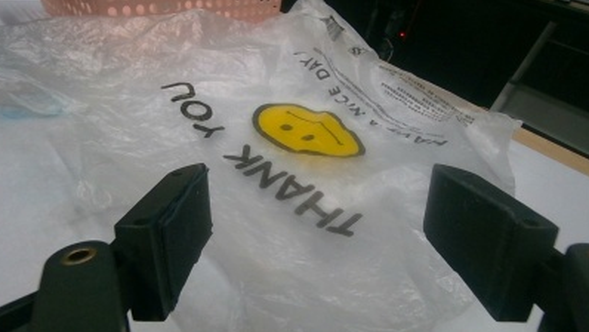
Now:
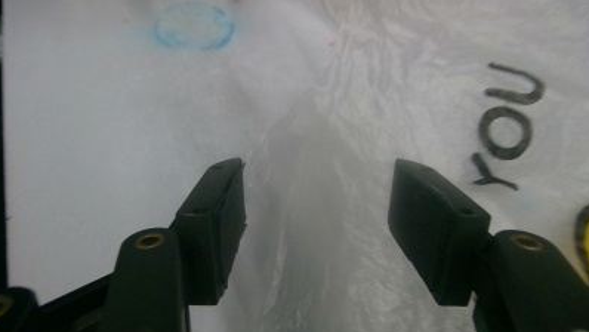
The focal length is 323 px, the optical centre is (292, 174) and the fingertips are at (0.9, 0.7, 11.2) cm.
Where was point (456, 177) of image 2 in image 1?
[196, 139]
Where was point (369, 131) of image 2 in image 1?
[135, 145]
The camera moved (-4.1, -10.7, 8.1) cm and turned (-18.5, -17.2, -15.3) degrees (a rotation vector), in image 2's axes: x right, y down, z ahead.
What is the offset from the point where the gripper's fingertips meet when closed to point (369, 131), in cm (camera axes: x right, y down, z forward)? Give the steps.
Same point in image 1: (135, 145)
Lens distortion: small
With the camera's turn undone = (135, 145) rotated by (18.5, 17.2, 15.3) degrees = (260, 12)
Disparity in y = 12 - 131 = -119 px
Pixels from centre = 12 - 174 = -162 px
Depth = (focal length * move down - pixels from centre * move ahead) / disparity = (323 * (-10.7) - (-162) * 8.1) / (-119) = (-3456.1 - (-1312.2)) / (-119) = -2143.9 / (-119) = 18.0 cm
Right of the camera = (x - centre x) * depth / focal length = (369 - 292) * 18.0 / 323 = 4.3 cm
Down from the camera = (y - centre y) * depth / focal length = (131 - 174) * 18.0 / 323 = -2.4 cm
From the fingertips = (right, down, depth) - fingertips = (4.3, -2.4, 18.0) - (0.9, 0.7, 11.2) = (3.4, -3.1, 6.8) cm
Between the fingers? no
